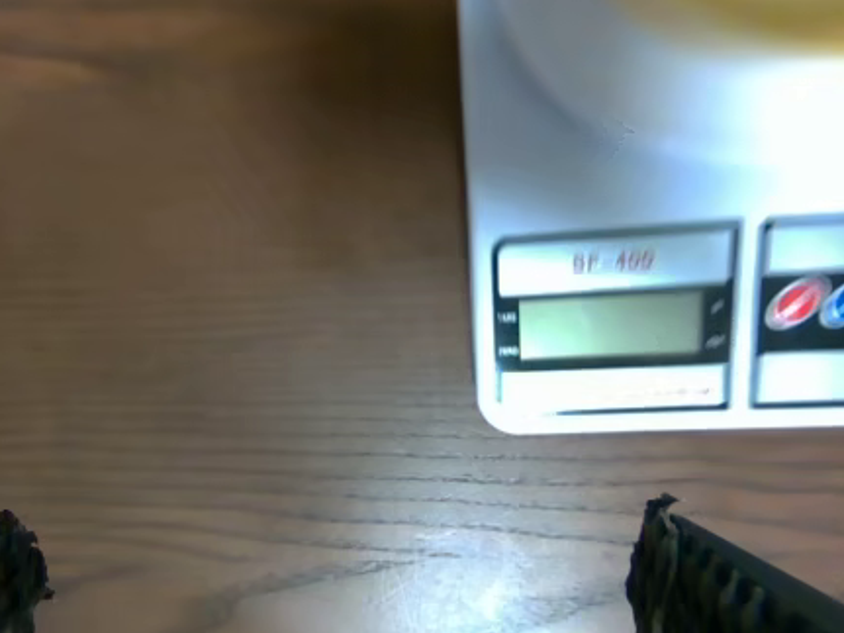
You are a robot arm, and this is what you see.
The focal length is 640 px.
**Question:** how do i move the hand so it points straight at the scale at x=711, y=163, left/right and up/down
Use a full sentence.
**Answer:** The alignment correction needed for the scale at x=711, y=163 in the end effector's frame is 4.0 inches right and 1.5 inches up.

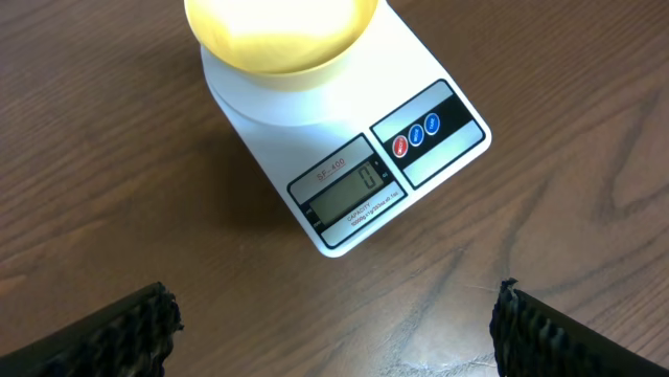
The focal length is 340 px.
**Question:** how do i move the hand so it points straight at the pale yellow bowl at x=282, y=40, left/right and up/down
Use a full sentence.
**Answer:** The alignment correction needed for the pale yellow bowl at x=282, y=40 in the end effector's frame is 1.5 inches left and 2.4 inches up.

